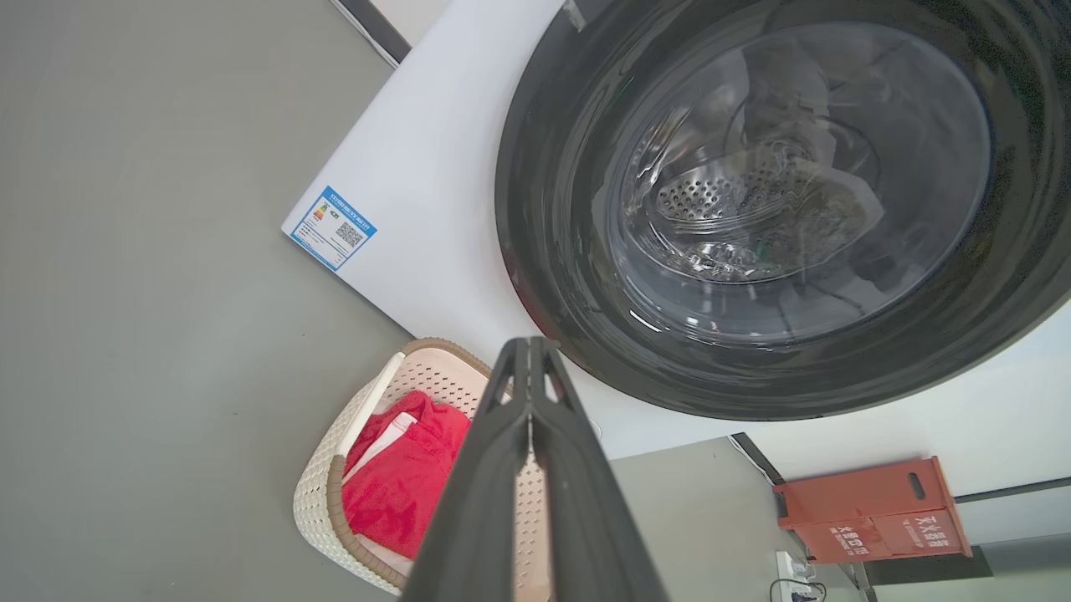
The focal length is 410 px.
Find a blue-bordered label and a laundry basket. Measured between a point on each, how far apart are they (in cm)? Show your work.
Blue-bordered label: pixel (332, 232), depth ≈ 53.8 cm
Laundry basket: pixel (433, 366), depth ≈ 50.8 cm
Offset across the image ≈ 21.9 cm
Depth offset = 53.8 - 50.8 = 3.0 cm
Distance = √(offset across the image² + depth offset²) = √(21.9² + 3.0²) = 22.1 cm
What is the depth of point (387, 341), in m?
0.612
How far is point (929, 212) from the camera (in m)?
0.344
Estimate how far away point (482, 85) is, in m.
0.363
